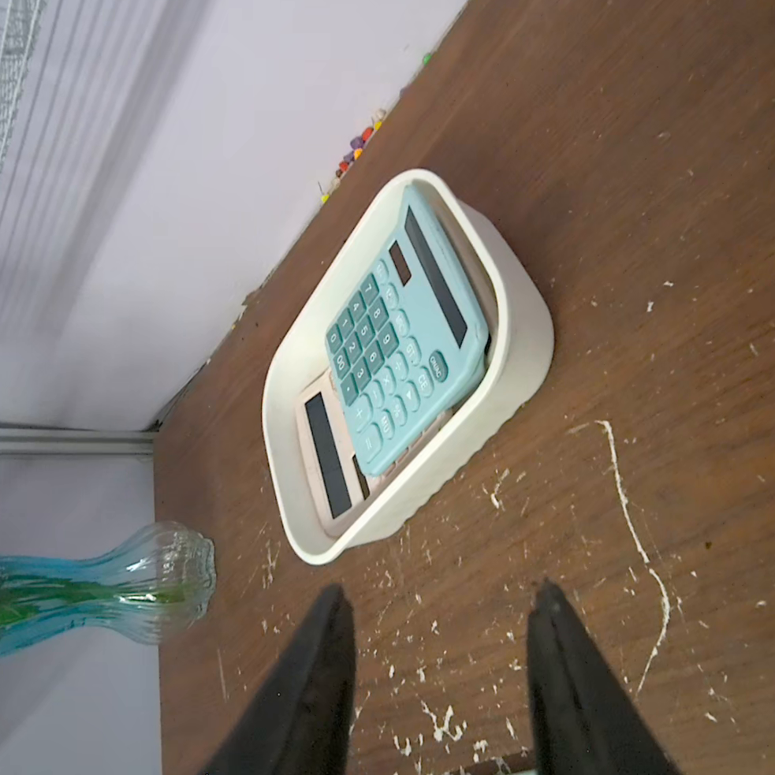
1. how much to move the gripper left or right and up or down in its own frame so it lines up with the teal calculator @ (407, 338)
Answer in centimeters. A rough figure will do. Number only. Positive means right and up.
-2, -7
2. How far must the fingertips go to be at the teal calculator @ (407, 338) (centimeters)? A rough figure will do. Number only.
24
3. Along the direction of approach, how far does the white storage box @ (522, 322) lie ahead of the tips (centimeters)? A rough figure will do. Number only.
19
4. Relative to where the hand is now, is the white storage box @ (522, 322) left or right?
right
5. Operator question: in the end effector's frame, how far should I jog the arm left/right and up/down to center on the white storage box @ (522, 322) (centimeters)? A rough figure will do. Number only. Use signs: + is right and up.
4, -4
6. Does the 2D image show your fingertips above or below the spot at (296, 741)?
above
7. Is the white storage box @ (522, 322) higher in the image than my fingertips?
yes
